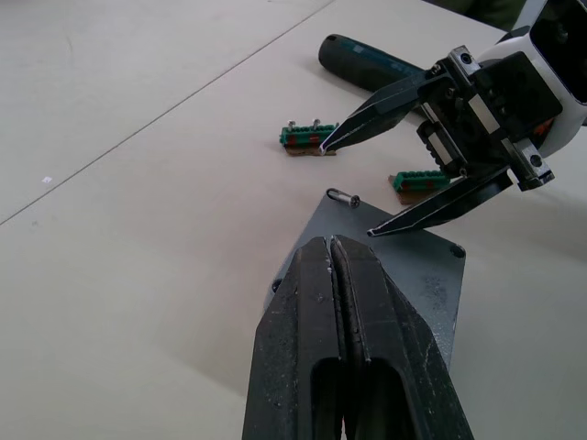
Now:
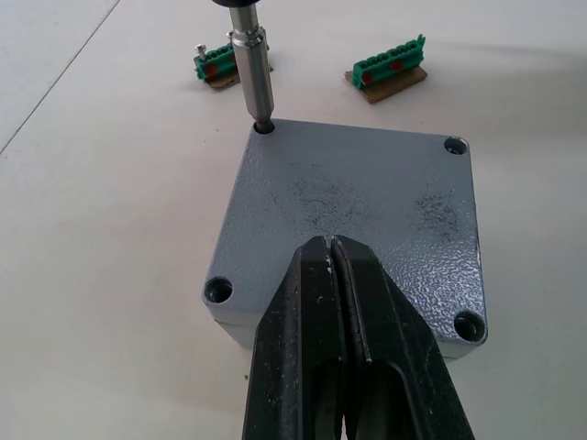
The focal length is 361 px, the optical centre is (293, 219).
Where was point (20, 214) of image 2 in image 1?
[120, 193]
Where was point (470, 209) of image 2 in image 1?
[455, 294]
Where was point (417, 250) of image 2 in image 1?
hidden
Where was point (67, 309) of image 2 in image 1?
[137, 273]
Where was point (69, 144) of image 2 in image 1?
[170, 156]
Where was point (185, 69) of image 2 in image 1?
[271, 132]
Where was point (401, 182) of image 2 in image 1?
[414, 261]
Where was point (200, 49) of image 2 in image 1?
[290, 123]
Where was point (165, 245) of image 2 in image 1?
[223, 253]
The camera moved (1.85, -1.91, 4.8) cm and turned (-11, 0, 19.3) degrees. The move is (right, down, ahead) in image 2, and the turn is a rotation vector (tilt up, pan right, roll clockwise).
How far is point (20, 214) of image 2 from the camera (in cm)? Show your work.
Match in image 1: (120, 193)
Lens distortion: small
Corrected for the turn = (120, 193) rotated by (11, 0, -19.3) degrees = (107, 184)
Disparity in x = 107 - 20 = 87 px
Pixels from centre = 107 - 293 = -186 px
Depth = (focal length * move right - pixels from centre * move ahead) / disparity = (361 * 1.85 - (-186) * 4.8) / 87 = (667.85 - (-892.8)) / 87 = 1560.65 / 87 = 17.9 cm
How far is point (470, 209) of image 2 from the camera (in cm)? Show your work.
Match in image 1: (455, 294)
Lens distortion: small
Corrected for the turn = (455, 294) rotated by (11, 0, -19.3) degrees = (458, 168)
Disparity in y = 168 - 209 = -41 px
Pixels from centre = 168 - 219 = -51 px
Depth = (focal length * move down - pixels from centre * move ahead) / disparity = (361 * (-1.91) - (-51) * 4.8) / (-41) = (-689.51 - (-244.8)) / (-41) = -444.71 / (-41) = 10.8 cm
